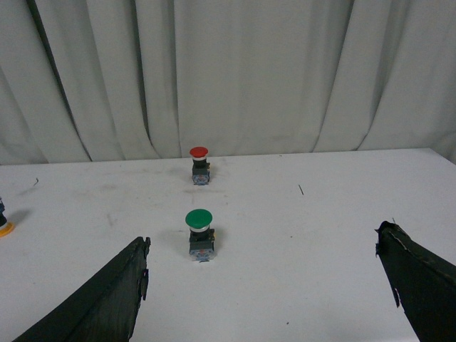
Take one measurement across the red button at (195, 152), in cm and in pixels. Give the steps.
Physical span ≈ 3.6 cm
Opposite edges: (189, 152), (207, 152)
Span in the image = 207 - 189 = 18 px
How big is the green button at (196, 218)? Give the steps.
Physical span ≈ 3.7 cm
Opposite edges: (185, 218), (211, 218)
Span in the image = 211 - 185 = 26 px
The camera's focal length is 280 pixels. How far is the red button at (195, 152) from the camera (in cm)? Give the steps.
Depth = focal length × physical span / span in the image = 280 × 3.6 / 18 = 56.0 cm
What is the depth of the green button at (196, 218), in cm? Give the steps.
Depth = focal length × physical span / span in the image = 280 × 3.7 / 26 = 39.8 cm
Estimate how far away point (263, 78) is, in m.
0.59
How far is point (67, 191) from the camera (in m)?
0.60
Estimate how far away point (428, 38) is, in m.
0.56
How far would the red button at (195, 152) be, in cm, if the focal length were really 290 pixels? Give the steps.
Depth = focal length × physical span / span in the image = 290 × 3.6 / 18 = 58.0 cm
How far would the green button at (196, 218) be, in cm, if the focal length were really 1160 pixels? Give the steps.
Depth = focal length × physical span / span in the image = 1160 × 3.7 / 26 = 165.1 cm
